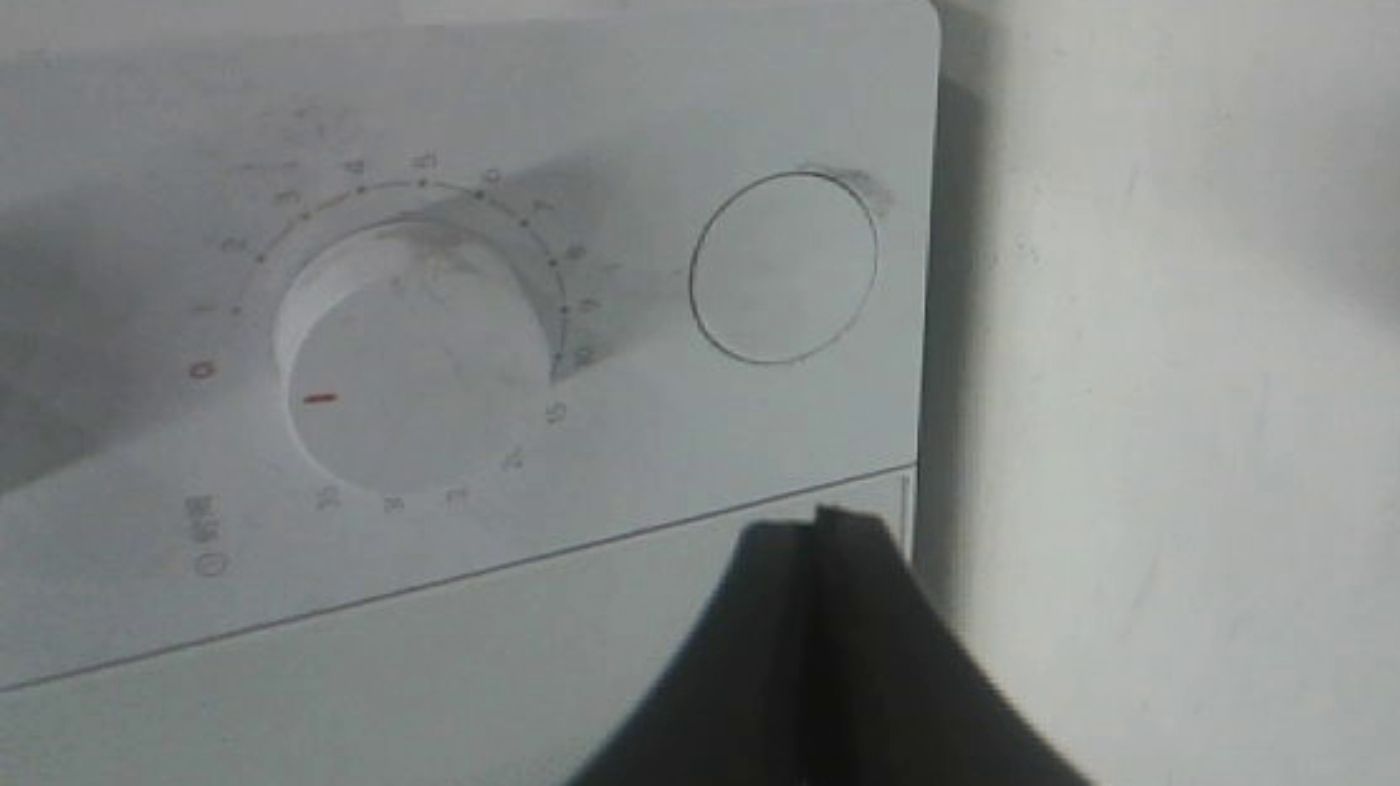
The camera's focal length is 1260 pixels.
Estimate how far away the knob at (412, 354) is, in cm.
16.6
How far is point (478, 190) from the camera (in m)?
0.19
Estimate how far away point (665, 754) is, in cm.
7.7
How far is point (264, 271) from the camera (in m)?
0.18
